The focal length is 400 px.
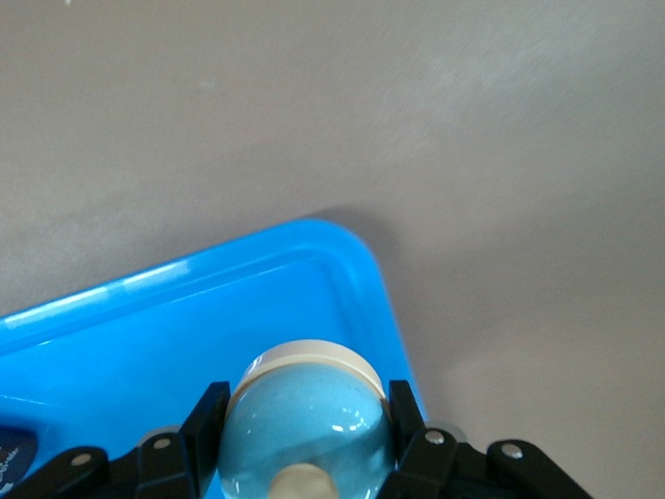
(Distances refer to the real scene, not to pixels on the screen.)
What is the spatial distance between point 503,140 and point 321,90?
10.1cm

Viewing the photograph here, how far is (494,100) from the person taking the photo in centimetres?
21.1

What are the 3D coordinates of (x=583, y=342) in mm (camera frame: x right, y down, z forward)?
(147, 54, 236)

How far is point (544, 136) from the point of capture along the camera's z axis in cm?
21.4

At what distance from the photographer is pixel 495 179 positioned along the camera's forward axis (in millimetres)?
219

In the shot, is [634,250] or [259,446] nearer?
[259,446]

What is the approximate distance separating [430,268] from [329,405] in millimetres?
124

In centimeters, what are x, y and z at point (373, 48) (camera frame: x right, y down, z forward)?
(2.0, -10.5, 20.7)

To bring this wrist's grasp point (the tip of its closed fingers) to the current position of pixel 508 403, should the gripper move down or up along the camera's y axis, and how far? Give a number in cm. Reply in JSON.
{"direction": "down", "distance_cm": 3.4}

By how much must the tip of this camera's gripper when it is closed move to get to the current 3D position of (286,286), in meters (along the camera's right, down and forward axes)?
(-0.017, -0.040, 0.064)

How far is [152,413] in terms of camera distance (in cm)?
24.6

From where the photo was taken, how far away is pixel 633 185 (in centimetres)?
21.8

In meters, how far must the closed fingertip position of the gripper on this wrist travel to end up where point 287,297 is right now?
0.075

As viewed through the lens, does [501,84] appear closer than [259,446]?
No

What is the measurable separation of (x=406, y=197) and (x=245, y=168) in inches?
3.53

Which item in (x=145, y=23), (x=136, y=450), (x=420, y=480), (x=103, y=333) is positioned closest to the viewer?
(x=420, y=480)

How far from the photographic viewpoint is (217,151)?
0.717ft

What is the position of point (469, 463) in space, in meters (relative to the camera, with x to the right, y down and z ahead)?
(0.036, 0.057, 0.107)

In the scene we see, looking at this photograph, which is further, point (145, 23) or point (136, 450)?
point (145, 23)

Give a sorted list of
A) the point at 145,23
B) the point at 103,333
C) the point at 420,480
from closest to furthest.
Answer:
the point at 420,480 → the point at 145,23 → the point at 103,333

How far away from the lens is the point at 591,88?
0.687ft

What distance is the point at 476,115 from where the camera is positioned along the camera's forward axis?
8.38 inches

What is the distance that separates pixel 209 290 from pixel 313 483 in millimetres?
142

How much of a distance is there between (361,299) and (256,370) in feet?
0.239

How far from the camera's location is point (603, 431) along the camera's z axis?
246 mm

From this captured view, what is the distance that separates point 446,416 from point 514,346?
0.060 m

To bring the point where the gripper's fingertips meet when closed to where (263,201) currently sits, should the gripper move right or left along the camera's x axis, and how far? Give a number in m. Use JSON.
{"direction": "left", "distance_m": 0.029}
